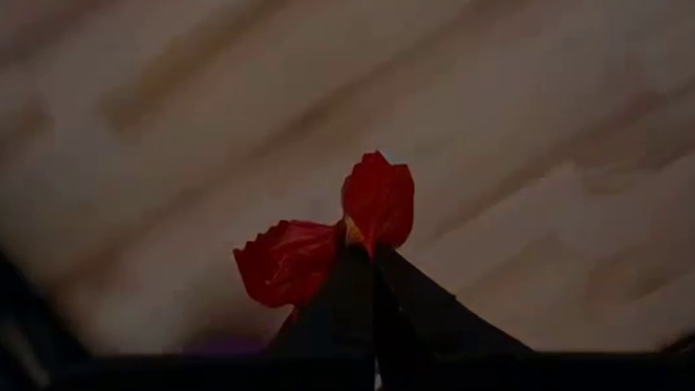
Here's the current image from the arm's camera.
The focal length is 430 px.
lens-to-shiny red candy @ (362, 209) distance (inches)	4
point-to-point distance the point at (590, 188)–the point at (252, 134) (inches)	11
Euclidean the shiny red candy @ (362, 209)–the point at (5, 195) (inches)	13
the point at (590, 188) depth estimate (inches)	14
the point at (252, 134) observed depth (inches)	13
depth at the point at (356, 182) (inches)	4
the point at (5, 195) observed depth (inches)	12
